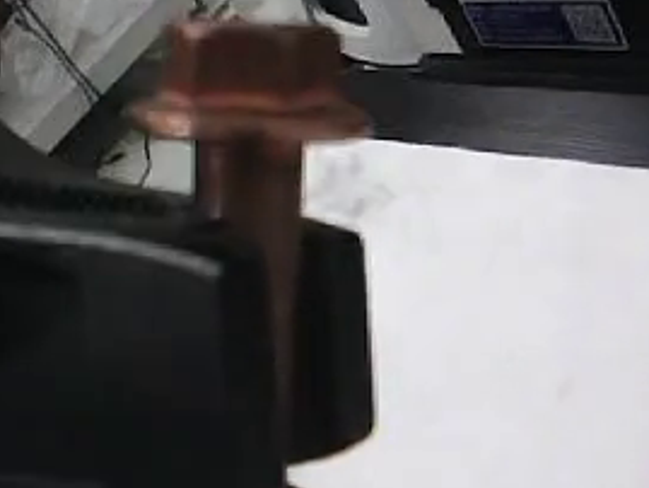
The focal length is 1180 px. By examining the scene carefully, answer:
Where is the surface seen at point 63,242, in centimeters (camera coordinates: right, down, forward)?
(-2.2, 0.0, 9.7)

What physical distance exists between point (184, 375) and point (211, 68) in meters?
0.025

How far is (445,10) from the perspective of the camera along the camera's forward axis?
834mm

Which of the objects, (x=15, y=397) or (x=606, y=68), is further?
(x=606, y=68)

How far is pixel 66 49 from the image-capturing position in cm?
251.8

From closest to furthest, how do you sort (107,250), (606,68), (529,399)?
1. (107,250)
2. (529,399)
3. (606,68)

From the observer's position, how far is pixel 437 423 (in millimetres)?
591

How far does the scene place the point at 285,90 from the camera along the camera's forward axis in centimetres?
9.9

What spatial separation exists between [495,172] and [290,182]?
1.993 feet

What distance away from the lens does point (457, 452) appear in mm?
573

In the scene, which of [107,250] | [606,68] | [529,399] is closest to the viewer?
[107,250]

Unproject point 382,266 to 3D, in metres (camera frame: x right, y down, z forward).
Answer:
(0.034, 0.014, 0.696)

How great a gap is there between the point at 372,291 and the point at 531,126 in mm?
138

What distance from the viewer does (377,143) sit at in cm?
78.4

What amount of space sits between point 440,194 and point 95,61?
1.887 metres

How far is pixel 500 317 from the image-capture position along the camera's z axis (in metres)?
0.620

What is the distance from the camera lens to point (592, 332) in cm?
58.1

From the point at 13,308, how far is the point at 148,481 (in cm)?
1.9

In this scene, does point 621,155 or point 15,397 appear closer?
point 15,397

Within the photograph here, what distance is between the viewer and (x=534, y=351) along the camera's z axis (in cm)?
59.2

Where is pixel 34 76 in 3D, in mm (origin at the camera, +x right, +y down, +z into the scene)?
(-623, -361, 2531)

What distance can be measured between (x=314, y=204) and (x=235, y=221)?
0.676 meters
